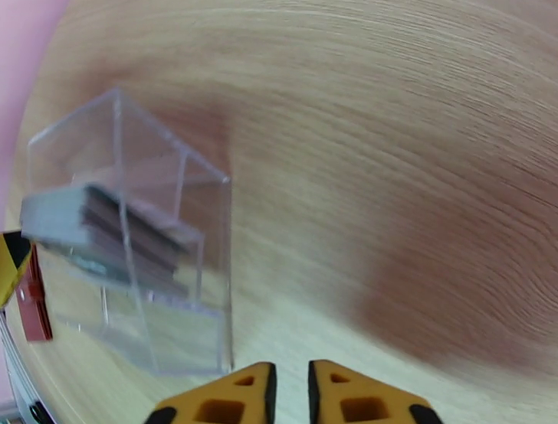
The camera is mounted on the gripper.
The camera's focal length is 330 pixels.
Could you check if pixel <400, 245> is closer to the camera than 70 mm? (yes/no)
No.

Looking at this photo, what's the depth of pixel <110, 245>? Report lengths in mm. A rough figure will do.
Approximately 95 mm.

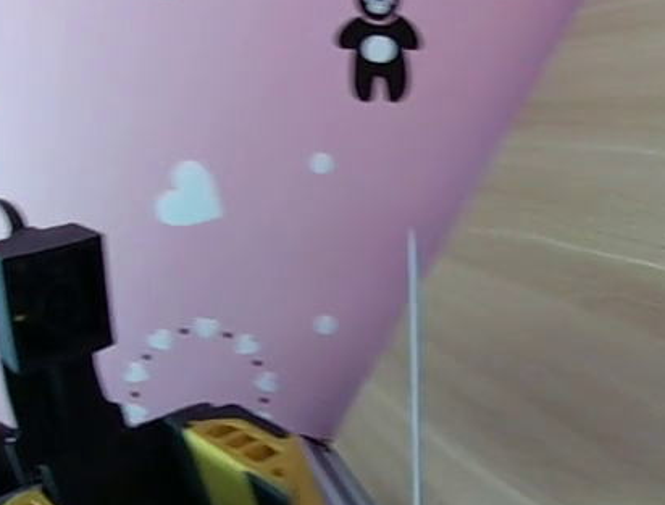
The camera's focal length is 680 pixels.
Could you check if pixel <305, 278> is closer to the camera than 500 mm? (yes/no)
No.

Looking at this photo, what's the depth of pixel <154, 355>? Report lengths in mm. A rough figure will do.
Approximately 702 mm.

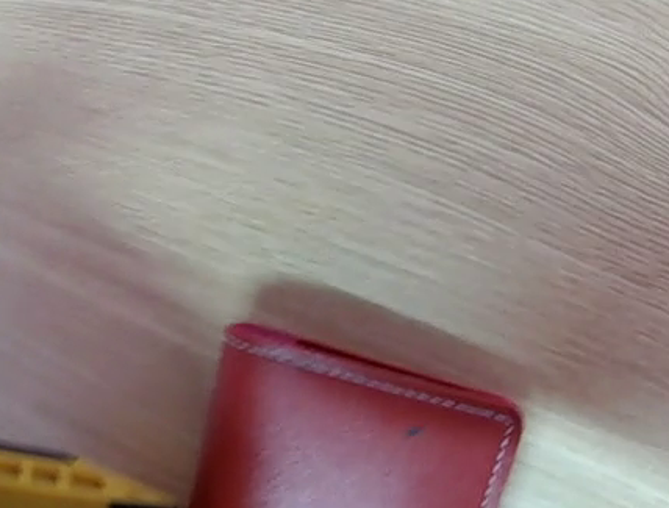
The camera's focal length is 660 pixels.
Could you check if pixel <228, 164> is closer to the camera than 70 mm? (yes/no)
No.

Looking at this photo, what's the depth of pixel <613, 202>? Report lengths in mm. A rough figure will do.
Approximately 144 mm.

